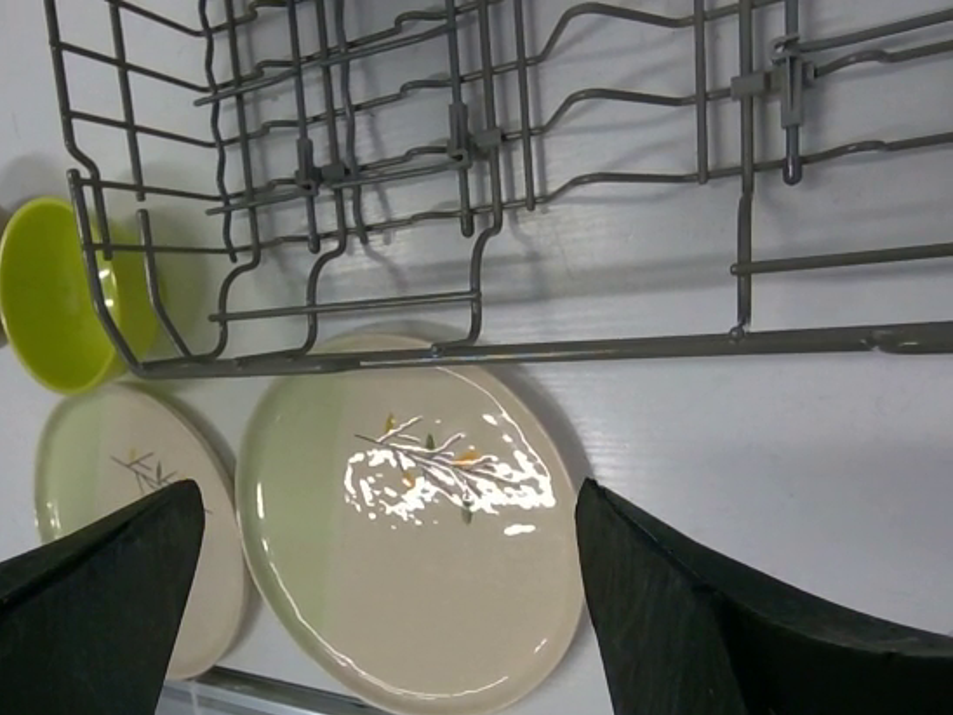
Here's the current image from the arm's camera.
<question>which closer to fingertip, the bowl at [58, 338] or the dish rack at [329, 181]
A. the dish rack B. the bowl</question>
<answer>A</answer>
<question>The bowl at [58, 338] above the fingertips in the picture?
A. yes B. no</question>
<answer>A</answer>
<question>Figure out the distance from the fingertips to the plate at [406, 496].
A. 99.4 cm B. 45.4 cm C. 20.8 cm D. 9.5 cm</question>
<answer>C</answer>
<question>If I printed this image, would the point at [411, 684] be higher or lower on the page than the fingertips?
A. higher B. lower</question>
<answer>B</answer>
